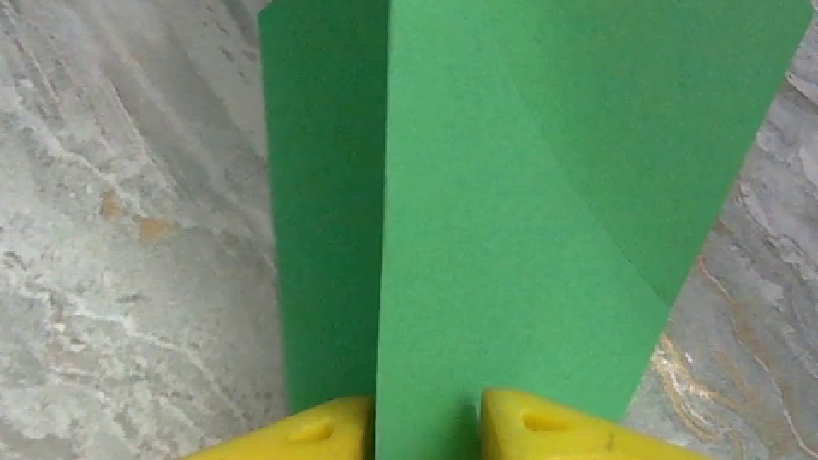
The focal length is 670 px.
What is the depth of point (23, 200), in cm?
10.6
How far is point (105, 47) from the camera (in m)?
0.118
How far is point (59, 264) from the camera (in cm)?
10.4
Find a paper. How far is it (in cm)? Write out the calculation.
Pixel: (620, 134)
Opposite edges: (264, 43), (699, 248)
Size in pixels = √((699 - 264)² + (248 - 43)²) = 481 px
Real size ≈ 9.5 cm
Depth = focal length × real size / size in pixels = 670 × 9.5 / 481 = 13.2 cm
